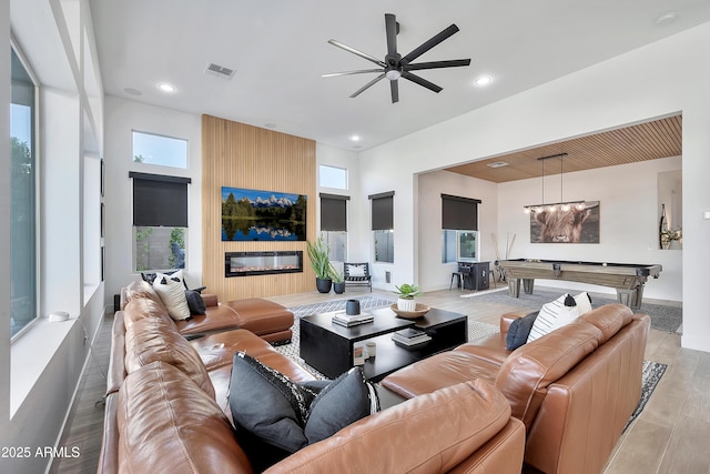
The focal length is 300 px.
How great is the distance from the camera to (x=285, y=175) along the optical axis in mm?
6918

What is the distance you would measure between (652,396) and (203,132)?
713 centimetres

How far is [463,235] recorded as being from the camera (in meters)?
8.54

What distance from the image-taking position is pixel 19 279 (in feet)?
6.73

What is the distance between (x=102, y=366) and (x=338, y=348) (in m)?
2.36

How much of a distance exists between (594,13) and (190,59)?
189 inches

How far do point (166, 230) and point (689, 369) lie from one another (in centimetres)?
740

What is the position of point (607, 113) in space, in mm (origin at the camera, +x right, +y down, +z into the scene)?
(3335, -1627, 3994)

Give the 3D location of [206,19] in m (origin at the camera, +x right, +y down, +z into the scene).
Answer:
(-1.63, -2.39, 3.32)

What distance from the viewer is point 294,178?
7055 mm

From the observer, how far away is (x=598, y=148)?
5.77 metres

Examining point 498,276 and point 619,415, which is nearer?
point 619,415

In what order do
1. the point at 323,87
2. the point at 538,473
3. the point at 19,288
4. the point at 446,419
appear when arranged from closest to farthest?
1. the point at 446,419
2. the point at 538,473
3. the point at 19,288
4. the point at 323,87

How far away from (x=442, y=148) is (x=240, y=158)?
4.14 meters

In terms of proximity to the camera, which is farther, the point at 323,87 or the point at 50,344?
the point at 323,87

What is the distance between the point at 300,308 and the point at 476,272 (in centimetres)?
436

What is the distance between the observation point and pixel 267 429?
2.70 ft

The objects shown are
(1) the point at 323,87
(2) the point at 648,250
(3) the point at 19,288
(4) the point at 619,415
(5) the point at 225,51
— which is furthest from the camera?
(2) the point at 648,250

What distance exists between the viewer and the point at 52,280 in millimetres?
2377

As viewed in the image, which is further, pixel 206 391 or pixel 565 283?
pixel 565 283

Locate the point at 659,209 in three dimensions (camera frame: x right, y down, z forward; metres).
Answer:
(6.49, -0.59, 6.44)

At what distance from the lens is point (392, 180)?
7.29m

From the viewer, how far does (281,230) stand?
685cm
